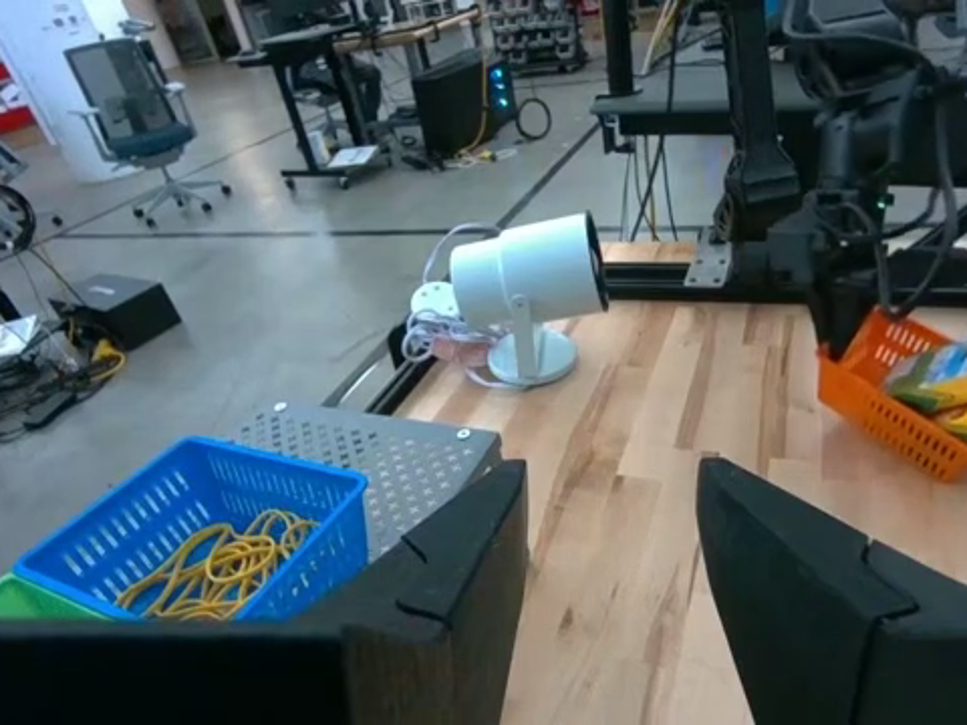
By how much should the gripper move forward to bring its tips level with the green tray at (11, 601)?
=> 17.6 cm
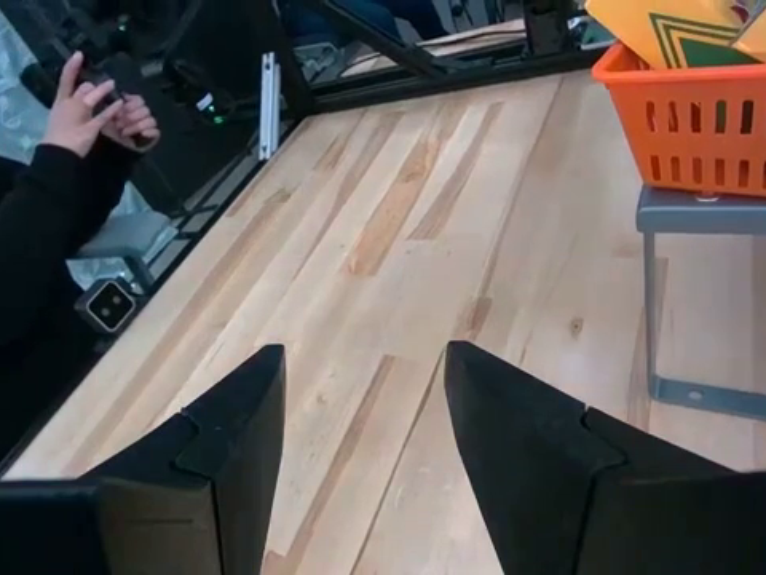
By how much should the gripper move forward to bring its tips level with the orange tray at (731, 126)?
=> 8.4 cm
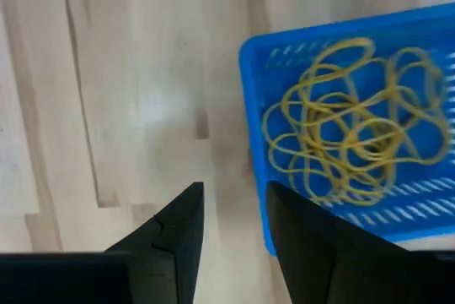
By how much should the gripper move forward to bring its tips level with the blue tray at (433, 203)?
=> 5.0 cm
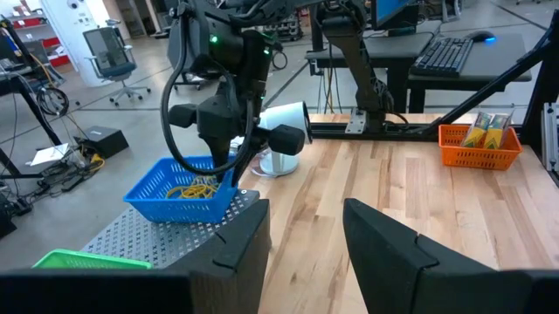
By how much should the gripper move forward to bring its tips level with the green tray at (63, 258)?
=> 17.6 cm
